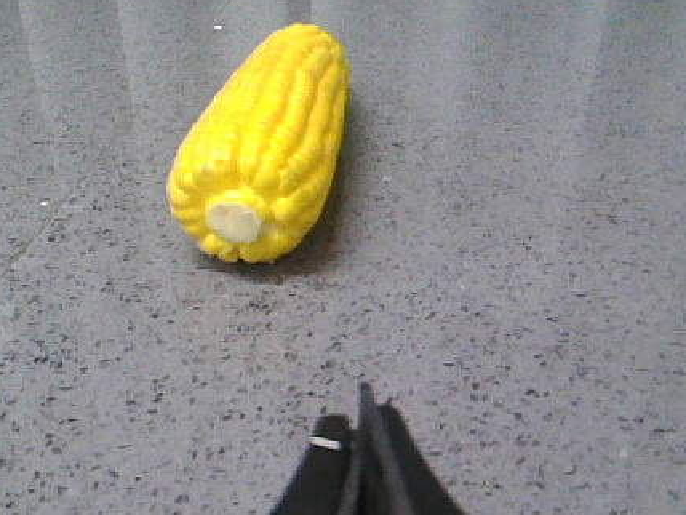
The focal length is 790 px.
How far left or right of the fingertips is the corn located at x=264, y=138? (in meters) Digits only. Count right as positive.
-0.030
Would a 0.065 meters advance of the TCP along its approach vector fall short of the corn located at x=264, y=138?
yep
